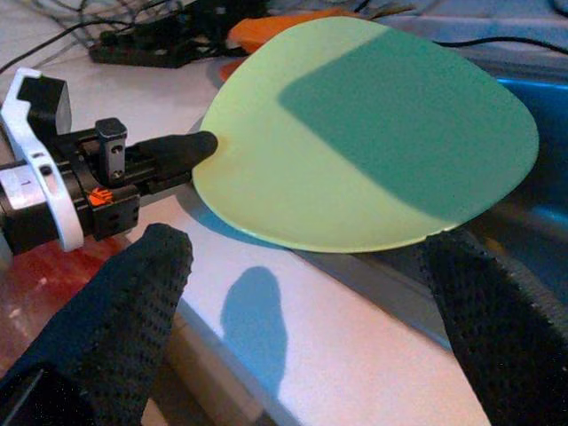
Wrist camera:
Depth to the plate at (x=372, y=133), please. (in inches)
10.1 inches

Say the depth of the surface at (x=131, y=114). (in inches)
17.4 inches

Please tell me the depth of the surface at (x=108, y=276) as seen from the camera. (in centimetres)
7.2 centimetres

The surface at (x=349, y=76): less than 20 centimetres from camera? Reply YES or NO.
NO

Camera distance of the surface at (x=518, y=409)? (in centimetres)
6.6 centimetres

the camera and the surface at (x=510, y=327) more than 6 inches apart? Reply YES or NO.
NO

